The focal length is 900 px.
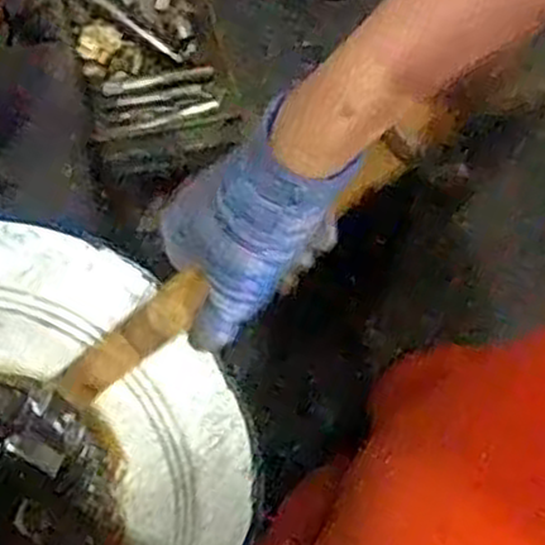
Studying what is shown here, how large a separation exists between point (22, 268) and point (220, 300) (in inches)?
6.06

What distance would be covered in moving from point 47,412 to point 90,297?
0.257ft

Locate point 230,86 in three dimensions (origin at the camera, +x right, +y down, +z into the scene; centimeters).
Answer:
(-4.7, -20.8, 98.9)

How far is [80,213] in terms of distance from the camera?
2.457 feet

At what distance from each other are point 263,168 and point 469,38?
104 millimetres

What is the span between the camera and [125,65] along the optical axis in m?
1.00

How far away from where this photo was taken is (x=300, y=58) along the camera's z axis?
3.452 ft

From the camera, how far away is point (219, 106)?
96.0 cm

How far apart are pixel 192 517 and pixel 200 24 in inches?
25.84

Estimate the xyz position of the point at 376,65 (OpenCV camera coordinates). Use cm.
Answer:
(4.3, -8.7, 37.8)

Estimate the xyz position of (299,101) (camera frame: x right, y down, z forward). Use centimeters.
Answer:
(1.1, -7.4, 38.9)

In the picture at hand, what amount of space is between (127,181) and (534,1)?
65.2 cm

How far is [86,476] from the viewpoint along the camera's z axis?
56.4cm

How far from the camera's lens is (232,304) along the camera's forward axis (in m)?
0.44

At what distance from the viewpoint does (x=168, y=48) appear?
38.85 inches

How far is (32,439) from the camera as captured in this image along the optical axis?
1.822 feet

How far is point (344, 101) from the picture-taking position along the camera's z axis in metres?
0.39

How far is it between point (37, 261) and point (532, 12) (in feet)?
1.03
